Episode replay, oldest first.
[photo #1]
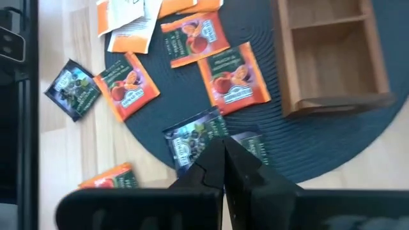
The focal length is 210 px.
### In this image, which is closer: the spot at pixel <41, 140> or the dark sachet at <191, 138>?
The dark sachet at <191, 138>.

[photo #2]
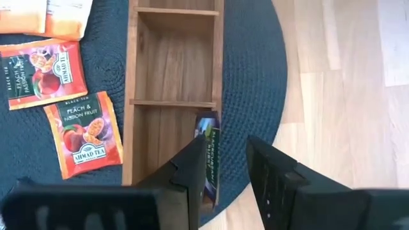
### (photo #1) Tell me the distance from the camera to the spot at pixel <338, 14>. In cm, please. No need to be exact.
22 cm.

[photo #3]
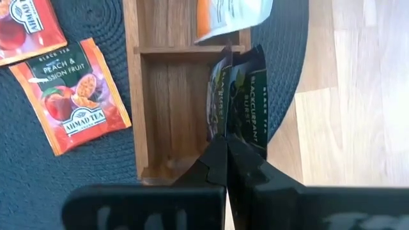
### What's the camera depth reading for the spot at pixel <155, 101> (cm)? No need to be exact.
17 cm.

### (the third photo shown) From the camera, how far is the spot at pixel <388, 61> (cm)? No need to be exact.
20 cm.

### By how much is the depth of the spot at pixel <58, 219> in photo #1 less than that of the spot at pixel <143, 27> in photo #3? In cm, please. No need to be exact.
9 cm.

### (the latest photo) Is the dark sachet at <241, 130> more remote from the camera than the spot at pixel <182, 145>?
No.

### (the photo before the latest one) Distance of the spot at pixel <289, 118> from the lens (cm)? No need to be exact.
22 cm.

